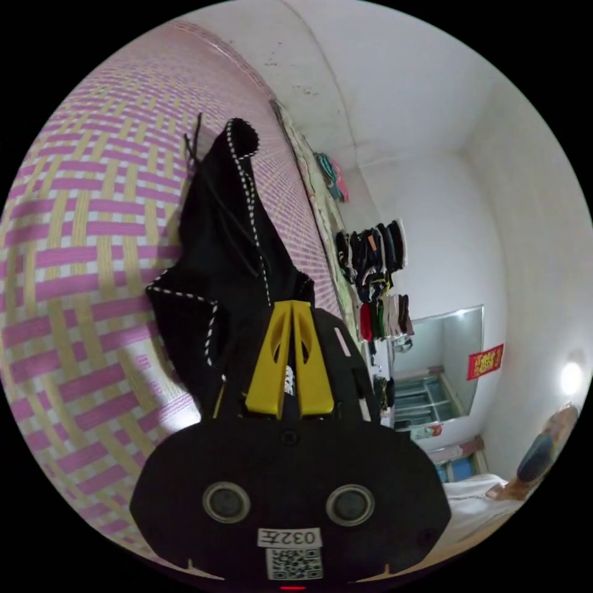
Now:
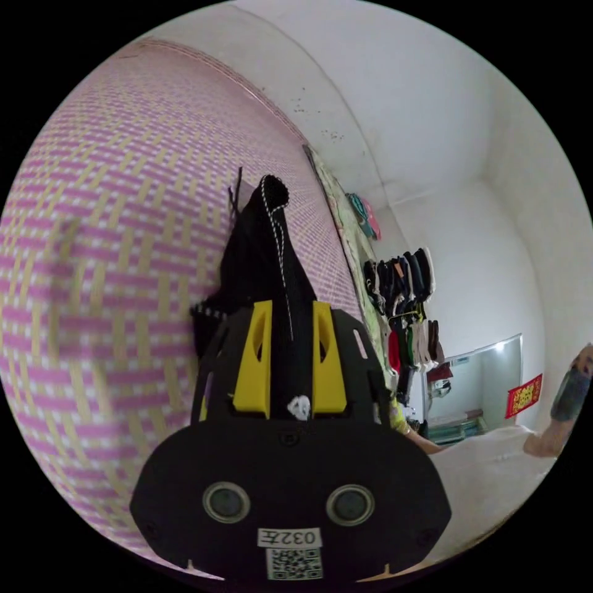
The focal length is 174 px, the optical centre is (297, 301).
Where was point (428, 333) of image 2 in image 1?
[399, 307]
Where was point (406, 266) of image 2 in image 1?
[379, 239]
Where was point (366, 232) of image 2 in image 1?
[334, 195]
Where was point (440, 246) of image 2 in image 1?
[410, 213]
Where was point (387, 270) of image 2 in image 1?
[360, 243]
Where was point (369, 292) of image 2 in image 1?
[342, 265]
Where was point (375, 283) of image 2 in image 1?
[348, 256]
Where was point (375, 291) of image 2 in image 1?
[348, 264]
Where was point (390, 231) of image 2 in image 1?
[358, 194]
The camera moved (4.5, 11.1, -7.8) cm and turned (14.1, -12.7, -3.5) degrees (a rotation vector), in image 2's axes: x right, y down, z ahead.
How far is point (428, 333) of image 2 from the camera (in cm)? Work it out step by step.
Match in image 1: (399, 307)
Lens distortion: too large to triangulate
Estimated depth ≈ 87.7 cm
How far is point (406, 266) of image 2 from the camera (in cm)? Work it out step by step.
Match in image 1: (379, 239)
Lens distortion: too large to triangulate
Estimated depth ≈ 104.2 cm
